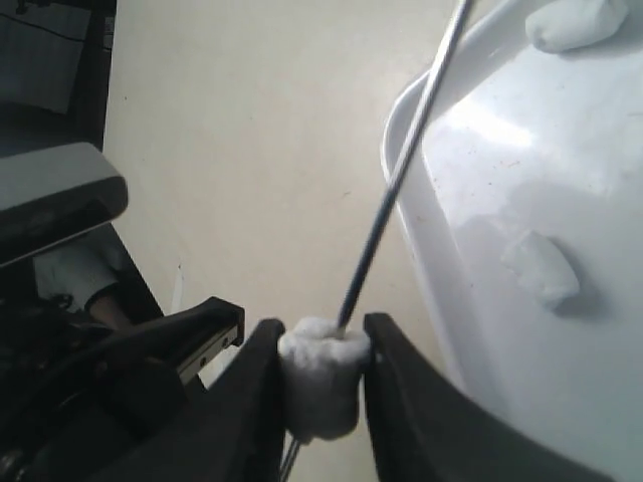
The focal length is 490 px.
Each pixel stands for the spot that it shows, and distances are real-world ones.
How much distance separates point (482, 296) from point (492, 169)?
5.2cm

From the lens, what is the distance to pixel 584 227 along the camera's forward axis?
169mm

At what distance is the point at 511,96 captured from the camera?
0.631ft

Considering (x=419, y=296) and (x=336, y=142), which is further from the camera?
(x=336, y=142)

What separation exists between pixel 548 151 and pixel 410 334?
4.11 inches

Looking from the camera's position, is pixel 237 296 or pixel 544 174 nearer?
pixel 544 174

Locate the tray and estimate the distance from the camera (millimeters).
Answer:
(563, 151), 175 millimeters

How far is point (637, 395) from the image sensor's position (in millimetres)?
155

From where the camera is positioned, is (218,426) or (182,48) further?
(182,48)

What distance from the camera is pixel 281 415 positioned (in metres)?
0.10

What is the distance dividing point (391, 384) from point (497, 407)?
0.425ft

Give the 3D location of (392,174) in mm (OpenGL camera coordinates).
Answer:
(35, 22, -240)

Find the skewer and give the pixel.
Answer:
[402,171]

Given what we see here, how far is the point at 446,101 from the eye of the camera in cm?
21.8

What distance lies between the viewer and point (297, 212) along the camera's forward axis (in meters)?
0.32

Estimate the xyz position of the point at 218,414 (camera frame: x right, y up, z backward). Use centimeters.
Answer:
(-1.6, -3.0, -7.7)

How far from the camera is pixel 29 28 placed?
112.3 centimetres

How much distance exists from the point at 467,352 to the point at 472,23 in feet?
0.45

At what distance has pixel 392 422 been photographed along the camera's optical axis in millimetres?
86
